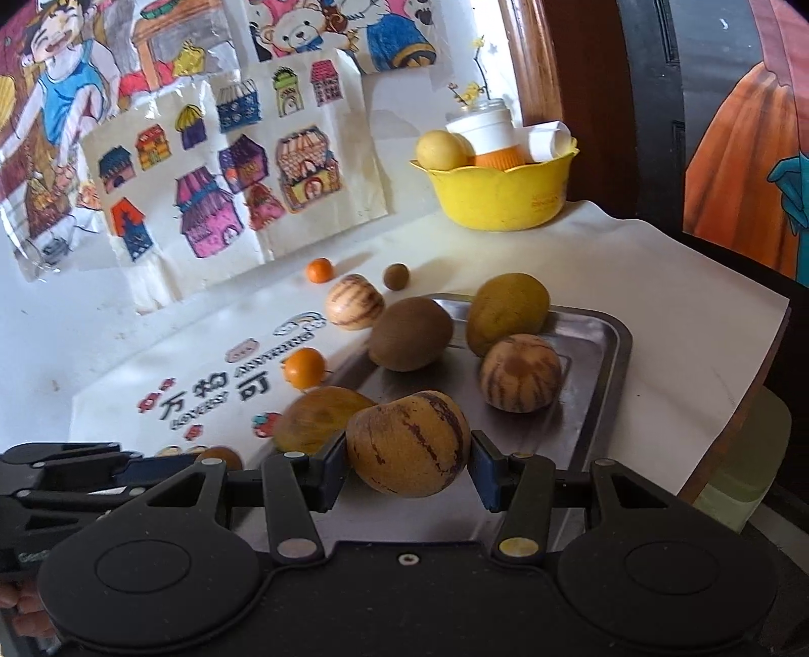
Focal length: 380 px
Input: If the robot picked up the kiwi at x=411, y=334, which way would it have to carry it in the image to reach the round yellow-green fruit at x=439, y=151, down or up? Format: JSON
Output: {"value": "up"}
Input: Depth from the camera, the yellow fruit at x=512, y=304 as reference: is the yellow bowl at x=524, y=197 closer or farther? Format: JSON
Output: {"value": "farther"}
Input: Express, in the camera's frame, the shift needed to bring the yellow bowl at x=524, y=197 to the location of the kiwi at x=411, y=334: left/right, up/down, forward/back. Report lengths in cm. Use signs: + is left and up and forward. Format: JSON
Output: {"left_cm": 12.7, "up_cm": -15.9, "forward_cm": -11.9}
Input: Is the kiwi wider than 10 cm in width? Format: JSON
Output: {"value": false}
Input: Relative to the photo, should the yellow bowl at x=524, y=197 be pushed down or up so it arrives at the yellow fruit at x=512, y=304? Format: JSON
Output: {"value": "down"}
